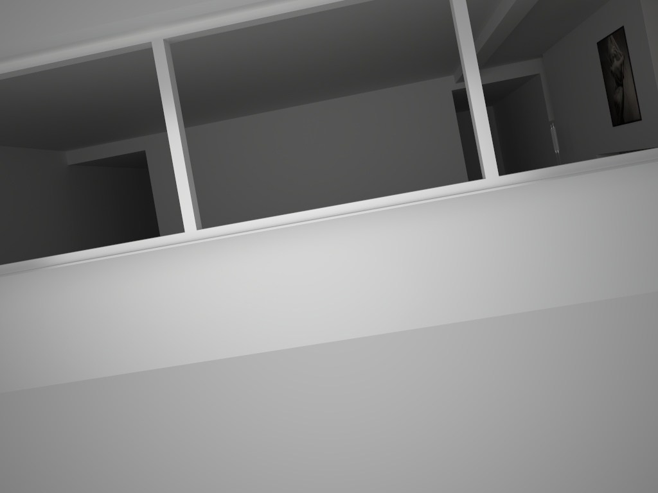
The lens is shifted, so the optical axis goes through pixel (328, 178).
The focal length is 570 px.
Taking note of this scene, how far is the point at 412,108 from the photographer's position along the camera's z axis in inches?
361

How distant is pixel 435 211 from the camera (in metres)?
3.84

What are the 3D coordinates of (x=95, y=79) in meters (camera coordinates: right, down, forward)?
(-2.27, -0.97, 5.50)

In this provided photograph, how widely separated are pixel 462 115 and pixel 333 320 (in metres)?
9.92

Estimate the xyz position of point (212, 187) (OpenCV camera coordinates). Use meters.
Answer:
(-1.96, 0.14, 9.50)

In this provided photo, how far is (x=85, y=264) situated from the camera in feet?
13.4

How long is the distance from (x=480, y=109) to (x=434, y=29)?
2695 millimetres

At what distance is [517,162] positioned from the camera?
11551 mm

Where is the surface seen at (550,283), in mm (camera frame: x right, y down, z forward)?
(1471, 697, 3761)

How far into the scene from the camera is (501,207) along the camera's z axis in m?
3.79

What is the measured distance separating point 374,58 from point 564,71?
9.57 ft

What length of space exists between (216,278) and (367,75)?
15.0 feet

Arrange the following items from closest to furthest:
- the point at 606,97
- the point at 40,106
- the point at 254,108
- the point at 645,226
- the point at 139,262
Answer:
1. the point at 645,226
2. the point at 139,262
3. the point at 40,106
4. the point at 606,97
5. the point at 254,108

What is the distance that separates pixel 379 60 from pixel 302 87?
1.32m

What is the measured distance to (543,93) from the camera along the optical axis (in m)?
9.00

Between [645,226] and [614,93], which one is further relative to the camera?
[614,93]

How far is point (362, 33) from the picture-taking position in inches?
221

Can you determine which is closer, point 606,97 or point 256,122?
point 606,97

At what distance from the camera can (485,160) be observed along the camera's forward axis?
3496 mm

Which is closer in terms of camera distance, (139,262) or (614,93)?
(139,262)

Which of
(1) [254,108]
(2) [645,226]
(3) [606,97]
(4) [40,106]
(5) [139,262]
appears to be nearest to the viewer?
(2) [645,226]

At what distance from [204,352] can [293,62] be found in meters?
3.44

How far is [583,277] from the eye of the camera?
12.3 ft
